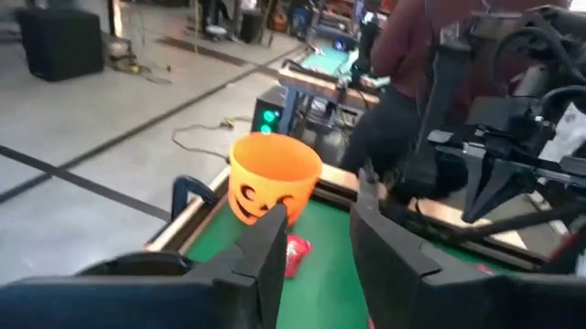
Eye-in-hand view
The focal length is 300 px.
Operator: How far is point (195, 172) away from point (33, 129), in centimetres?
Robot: 118.0 cm
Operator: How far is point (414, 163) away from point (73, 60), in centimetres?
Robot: 341.3 cm
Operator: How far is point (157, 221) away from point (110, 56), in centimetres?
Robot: 288.0 cm
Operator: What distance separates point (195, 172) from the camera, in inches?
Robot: 83.2 in
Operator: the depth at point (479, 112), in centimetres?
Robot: 32.3 cm
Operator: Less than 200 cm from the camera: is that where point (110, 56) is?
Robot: No
